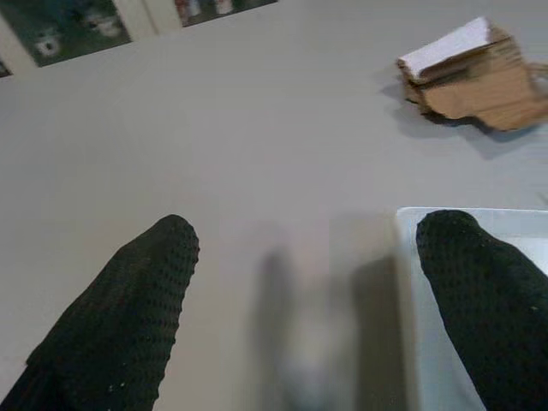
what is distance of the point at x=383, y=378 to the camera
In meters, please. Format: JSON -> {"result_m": 0.134}
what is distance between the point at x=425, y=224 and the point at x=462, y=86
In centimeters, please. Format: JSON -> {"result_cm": 17.3}
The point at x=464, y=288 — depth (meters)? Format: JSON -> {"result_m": 0.080}
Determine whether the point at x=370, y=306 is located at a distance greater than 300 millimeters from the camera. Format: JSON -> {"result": false}
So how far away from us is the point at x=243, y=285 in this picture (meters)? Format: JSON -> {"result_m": 0.170}
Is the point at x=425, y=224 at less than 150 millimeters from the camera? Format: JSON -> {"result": true}
